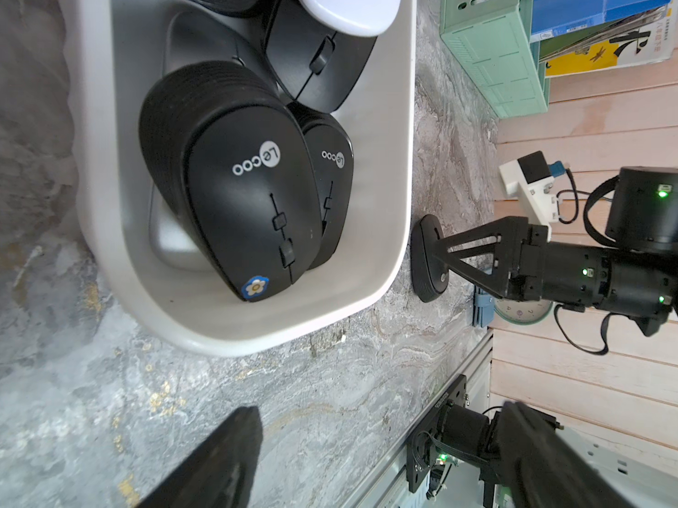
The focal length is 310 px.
the black mouse at x=225, y=153 width: 56 millimeters
the flower sticker observed depth: 141 millimeters
straight-line distance the flower sticker at x=255, y=288 to the top mouse at x=316, y=58: 111 millimeters
